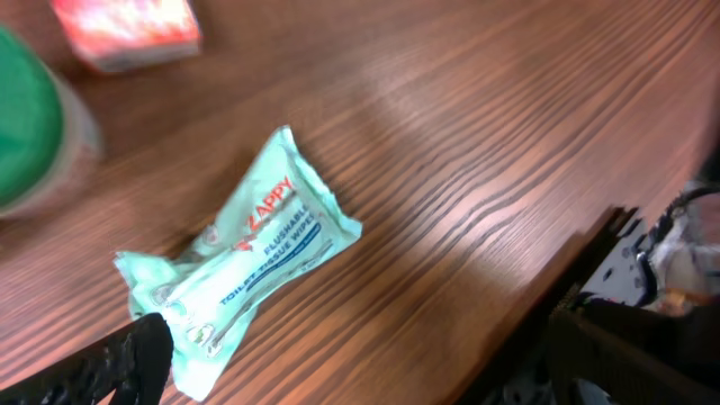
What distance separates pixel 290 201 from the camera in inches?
7.15

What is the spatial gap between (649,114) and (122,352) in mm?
516

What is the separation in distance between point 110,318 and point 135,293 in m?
0.05

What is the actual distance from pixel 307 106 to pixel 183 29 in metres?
0.08

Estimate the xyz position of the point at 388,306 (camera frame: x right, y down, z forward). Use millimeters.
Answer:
(19, 72, 256)

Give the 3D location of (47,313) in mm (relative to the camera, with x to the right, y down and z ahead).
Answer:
(-149, 53, 172)

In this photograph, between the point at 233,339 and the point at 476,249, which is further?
the point at 476,249

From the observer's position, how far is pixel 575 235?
347mm

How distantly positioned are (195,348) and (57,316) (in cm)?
7.2

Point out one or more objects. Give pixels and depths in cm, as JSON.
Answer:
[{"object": "wood table", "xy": [473, 147], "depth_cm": 28.8}]

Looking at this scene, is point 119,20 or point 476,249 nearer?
point 119,20

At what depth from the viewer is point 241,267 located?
0.17 m

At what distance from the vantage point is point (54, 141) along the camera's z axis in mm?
110

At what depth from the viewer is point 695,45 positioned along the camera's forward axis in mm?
451

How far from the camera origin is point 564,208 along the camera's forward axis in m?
0.34

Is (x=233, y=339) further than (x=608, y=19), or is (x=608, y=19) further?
(x=608, y=19)

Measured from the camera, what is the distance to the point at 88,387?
0.07m

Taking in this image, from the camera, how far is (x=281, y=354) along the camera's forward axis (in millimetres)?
222
